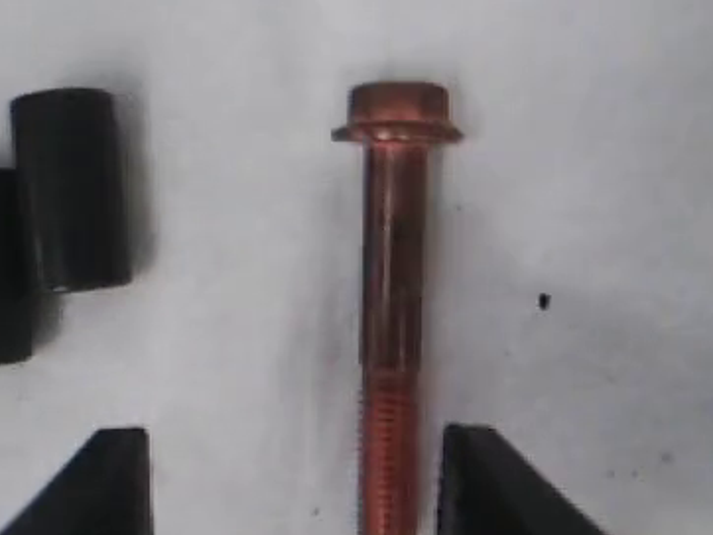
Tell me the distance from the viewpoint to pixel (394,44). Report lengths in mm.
189 millimeters
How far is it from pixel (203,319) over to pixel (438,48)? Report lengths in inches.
2.7 inches
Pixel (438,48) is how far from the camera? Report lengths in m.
0.189 meters
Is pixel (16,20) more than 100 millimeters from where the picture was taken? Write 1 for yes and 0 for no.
1
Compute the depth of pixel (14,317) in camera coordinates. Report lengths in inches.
6.9 inches
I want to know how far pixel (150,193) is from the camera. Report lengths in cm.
18.8 centimeters
